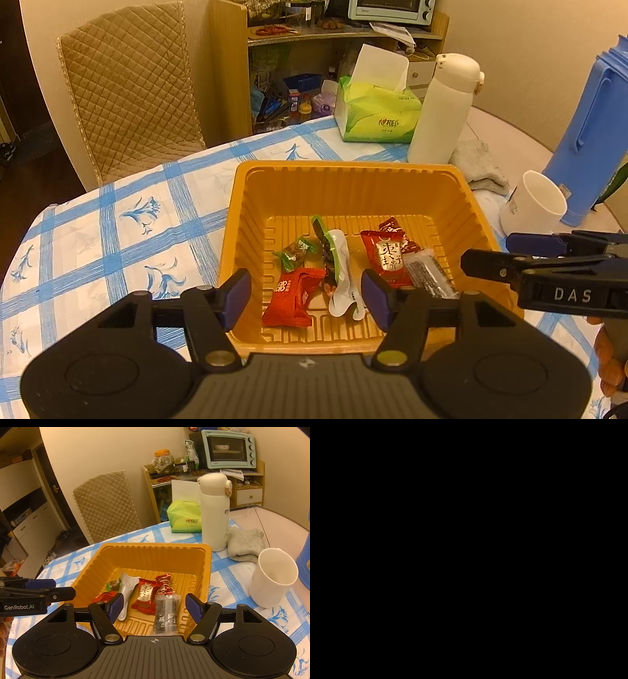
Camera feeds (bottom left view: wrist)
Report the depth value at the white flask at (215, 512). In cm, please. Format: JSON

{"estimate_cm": 27.4}

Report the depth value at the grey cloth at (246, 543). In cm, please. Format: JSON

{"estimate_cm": 30.7}

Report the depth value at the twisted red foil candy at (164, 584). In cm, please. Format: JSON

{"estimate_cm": 28.8}

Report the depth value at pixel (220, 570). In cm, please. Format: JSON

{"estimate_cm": 30.1}

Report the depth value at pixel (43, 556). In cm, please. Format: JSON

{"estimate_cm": 194.8}

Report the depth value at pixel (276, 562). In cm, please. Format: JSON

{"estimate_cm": 19.8}

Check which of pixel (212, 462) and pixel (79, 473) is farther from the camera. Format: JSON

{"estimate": "pixel (79, 473)"}

